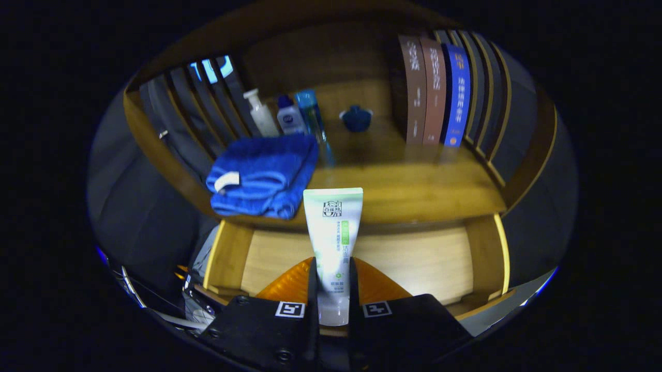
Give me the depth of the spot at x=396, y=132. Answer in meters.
0.343
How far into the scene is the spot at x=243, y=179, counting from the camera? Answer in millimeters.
242
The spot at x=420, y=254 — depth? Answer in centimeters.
27.4
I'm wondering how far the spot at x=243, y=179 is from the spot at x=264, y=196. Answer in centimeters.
5.7
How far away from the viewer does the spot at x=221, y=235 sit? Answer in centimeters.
26.3
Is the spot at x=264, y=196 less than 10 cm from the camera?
No.
